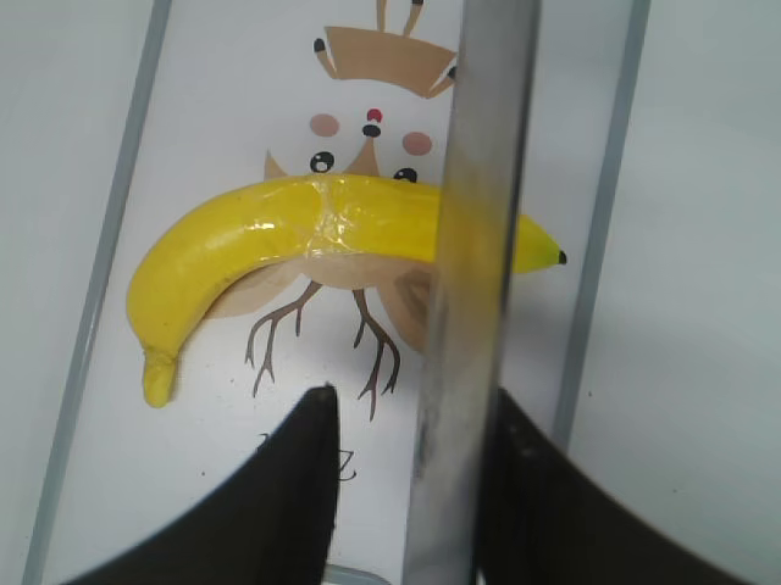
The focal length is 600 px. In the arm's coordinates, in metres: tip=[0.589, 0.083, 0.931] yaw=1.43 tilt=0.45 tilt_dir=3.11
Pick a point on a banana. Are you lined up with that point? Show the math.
Banana: at (270, 222)
Going straight down, the gripper lands at: (416, 376)
Gap right in the picture ~ -0.057 m
Gap up in the picture ~ 0.064 m
Picture right, in the arm's axes = (cos(yaw), sin(yaw)) = (cos(1.43), sin(1.43)) = (0.140, 0.990)
Picture up, in the arm's axes = (-sin(yaw), cos(yaw)) = (-0.990, 0.140)
Move = gap right * picture right + gap up * picture up = -0.057 * (0.140, 0.990) + 0.064 * (-0.990, 0.140) = (-0.071, -0.047) m
Goal = tip + move = (0.589, 0.083) + (-0.071, -0.047) = (0.518, 0.036) m
Length of the move = sqrt((-0.071)**2 + (-0.047)**2) = 0.085 m
Lined up (within 0.02 m)? 0.085 >= 0.02, so no
